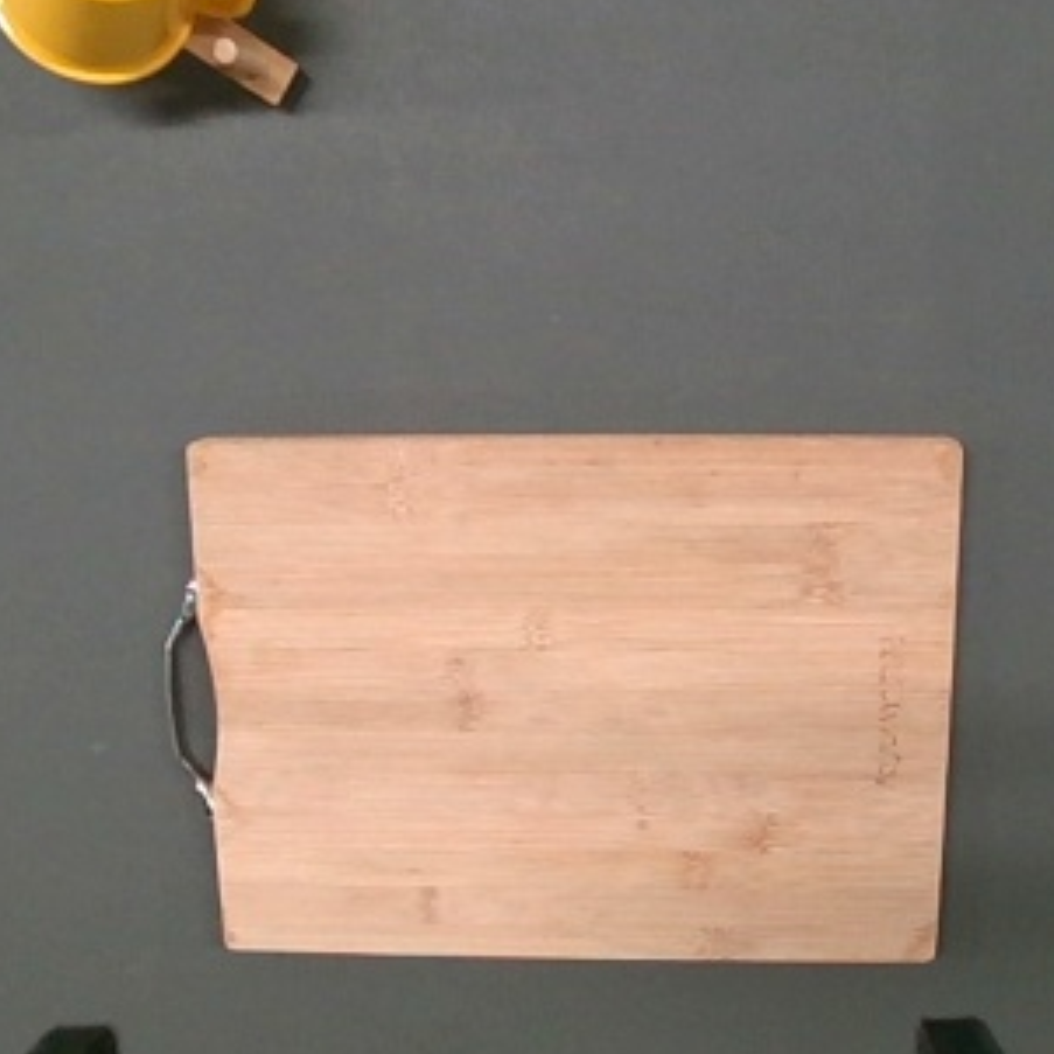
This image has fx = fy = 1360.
1. the wooden cutting board at (569, 698), width
Measure in cm. Number only.
32.7
2. How far from the camera would you say the wooden cutting board at (569, 698) is (cm)? Number only.
60.2
